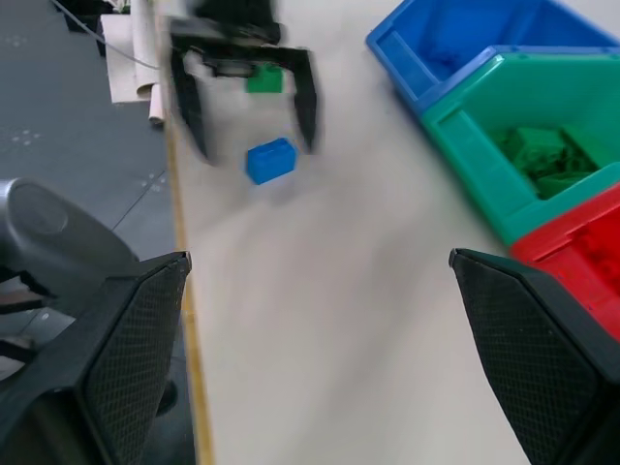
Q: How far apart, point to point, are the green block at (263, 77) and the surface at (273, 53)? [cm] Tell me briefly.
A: 4.2 centimetres
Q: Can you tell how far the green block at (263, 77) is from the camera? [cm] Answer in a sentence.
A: I'd say 31.0 centimetres.
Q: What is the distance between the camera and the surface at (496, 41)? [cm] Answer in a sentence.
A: It's roughly 39.3 centimetres from the lens.
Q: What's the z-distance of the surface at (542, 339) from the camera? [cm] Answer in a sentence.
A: It's roughly 6.6 centimetres from the lens.
